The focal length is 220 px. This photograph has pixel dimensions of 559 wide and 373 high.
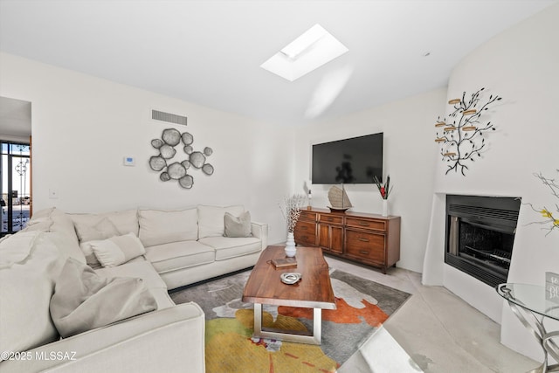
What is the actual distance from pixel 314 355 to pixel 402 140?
308cm

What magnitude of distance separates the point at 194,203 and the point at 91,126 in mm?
1631

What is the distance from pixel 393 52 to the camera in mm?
2197

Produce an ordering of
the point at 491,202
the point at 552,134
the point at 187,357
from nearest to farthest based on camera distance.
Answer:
the point at 187,357
the point at 552,134
the point at 491,202

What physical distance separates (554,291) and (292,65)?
9.40 ft

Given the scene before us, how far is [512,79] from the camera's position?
6.27 feet

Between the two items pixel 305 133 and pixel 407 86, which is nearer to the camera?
pixel 407 86

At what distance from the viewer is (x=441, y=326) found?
1949 millimetres

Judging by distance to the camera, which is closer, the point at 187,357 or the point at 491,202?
the point at 187,357

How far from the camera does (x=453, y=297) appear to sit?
2447mm

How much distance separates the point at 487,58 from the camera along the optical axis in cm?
210

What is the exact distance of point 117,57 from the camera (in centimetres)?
232

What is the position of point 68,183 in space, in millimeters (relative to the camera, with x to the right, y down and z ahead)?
(-2452, -30, 2574)

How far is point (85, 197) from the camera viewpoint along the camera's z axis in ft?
8.77

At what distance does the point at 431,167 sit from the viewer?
3070 millimetres

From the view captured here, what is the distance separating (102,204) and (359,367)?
126 inches

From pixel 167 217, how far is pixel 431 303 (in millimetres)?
3248

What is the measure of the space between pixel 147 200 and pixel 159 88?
1559 millimetres

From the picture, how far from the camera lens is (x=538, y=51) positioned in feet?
5.66

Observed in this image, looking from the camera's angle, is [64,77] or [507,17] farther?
[64,77]

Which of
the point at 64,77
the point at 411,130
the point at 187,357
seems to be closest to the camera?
the point at 187,357

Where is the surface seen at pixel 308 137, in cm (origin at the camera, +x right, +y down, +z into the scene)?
(63, -105, 473)

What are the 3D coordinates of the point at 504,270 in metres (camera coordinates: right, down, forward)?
(2.01, 0.75, 1.98)
